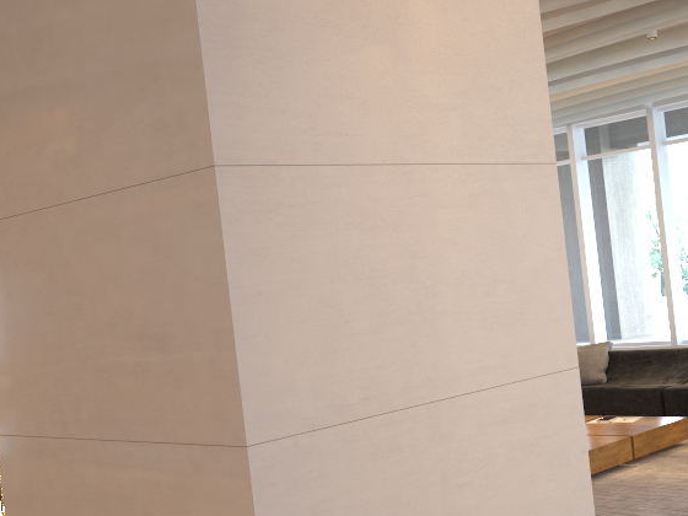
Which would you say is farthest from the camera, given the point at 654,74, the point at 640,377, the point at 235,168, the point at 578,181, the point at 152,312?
the point at 578,181

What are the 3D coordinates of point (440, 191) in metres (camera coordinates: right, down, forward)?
(0.26, -0.18, 2.92)

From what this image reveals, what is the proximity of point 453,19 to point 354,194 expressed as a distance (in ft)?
2.14

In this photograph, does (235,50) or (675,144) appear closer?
(235,50)

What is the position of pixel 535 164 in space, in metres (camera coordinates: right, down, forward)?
(0.57, -0.28, 3.21)

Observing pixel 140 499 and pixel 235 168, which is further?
pixel 140 499

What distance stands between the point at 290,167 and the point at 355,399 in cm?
58

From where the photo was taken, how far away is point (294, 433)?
8.29ft

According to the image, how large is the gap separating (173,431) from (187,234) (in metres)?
0.48

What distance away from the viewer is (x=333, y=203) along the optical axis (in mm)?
2669

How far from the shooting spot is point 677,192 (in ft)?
48.4

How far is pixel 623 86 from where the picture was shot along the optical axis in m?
14.1

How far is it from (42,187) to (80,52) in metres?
0.41

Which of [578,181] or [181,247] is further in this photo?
[578,181]

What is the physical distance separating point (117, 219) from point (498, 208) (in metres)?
1.04

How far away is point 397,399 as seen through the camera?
2750 millimetres

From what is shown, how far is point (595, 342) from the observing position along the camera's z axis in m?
15.7

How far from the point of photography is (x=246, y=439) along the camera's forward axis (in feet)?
7.99

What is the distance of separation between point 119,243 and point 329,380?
0.63m

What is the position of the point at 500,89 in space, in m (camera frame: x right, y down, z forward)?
(0.45, -0.49, 3.13)

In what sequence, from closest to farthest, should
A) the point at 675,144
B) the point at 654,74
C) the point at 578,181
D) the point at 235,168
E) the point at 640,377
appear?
1. the point at 235,168
2. the point at 640,377
3. the point at 654,74
4. the point at 675,144
5. the point at 578,181

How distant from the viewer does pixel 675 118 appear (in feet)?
48.3

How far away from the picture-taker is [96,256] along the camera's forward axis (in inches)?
112
